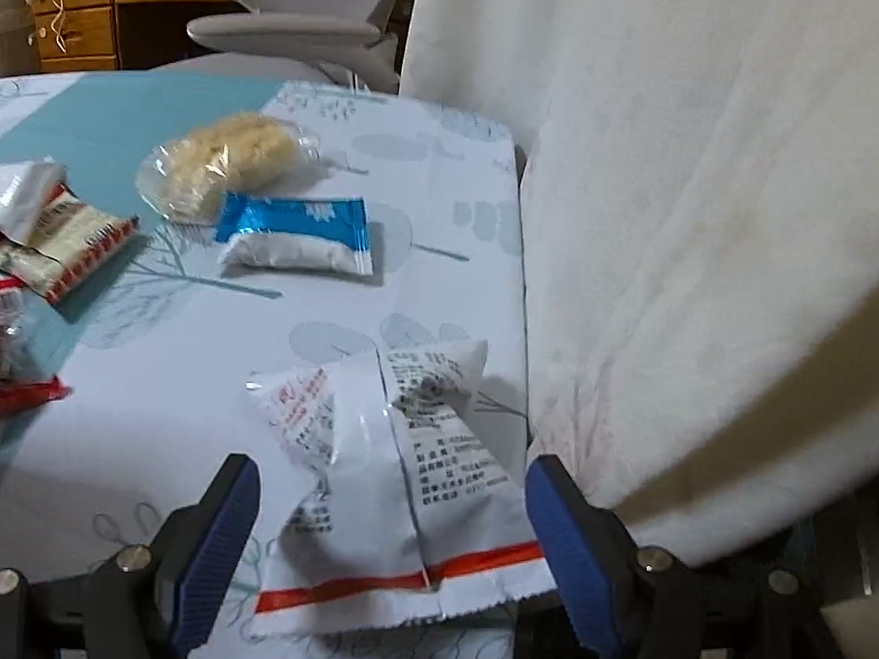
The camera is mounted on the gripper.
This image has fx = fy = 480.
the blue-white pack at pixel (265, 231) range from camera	22.6 cm
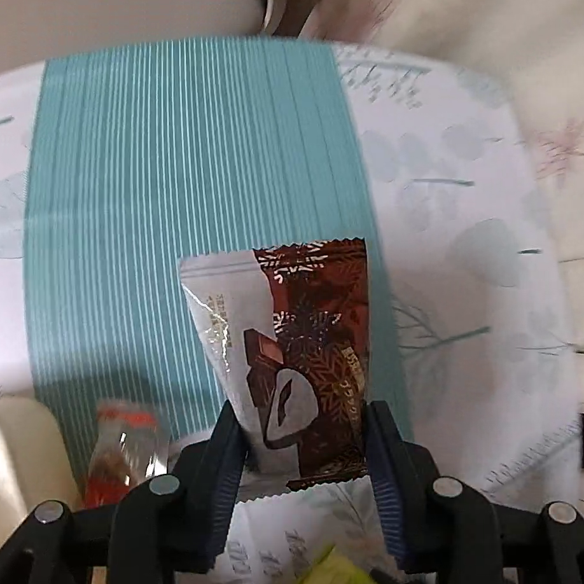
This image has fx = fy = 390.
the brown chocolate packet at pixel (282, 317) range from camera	10.2 cm
